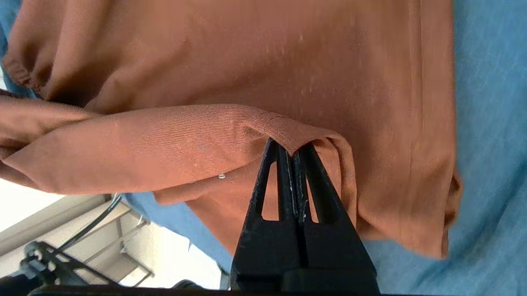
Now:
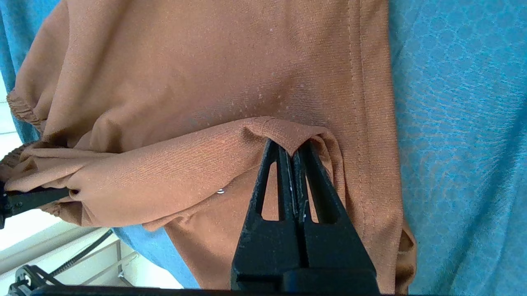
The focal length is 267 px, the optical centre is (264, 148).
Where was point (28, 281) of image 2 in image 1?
[38, 256]
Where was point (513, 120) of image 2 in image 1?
out of view
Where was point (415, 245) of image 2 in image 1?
[461, 188]
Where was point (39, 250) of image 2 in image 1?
[41, 229]
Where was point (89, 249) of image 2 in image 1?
[91, 226]
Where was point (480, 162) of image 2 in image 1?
out of view
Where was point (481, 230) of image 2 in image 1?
out of view
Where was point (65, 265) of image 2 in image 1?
[69, 242]
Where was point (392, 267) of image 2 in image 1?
[444, 207]
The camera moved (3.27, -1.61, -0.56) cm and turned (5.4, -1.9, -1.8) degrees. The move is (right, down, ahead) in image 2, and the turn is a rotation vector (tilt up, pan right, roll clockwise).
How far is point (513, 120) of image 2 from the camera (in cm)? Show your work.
Match in image 1: out of view, so can't triangulate
Depth: about 12.2 cm
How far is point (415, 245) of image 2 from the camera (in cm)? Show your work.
Match in image 1: (461, 188)
Lens distortion: small
With the camera's turn undone = (461, 188) rotated by (-5.4, 1.9, 1.8) degrees = (477, 222)
Disparity in x = 477 - 415 = 62 px
Pixels from centre = 477 - 264 = 213 px
Depth = (focal length * move right - pixels from centre * move ahead) / disparity = (267 * 3.27 - 213 * (-0.56)) / 62 = (873.09 - (-119.28)) / 62 = 992.37 / 62 = 16.0 cm
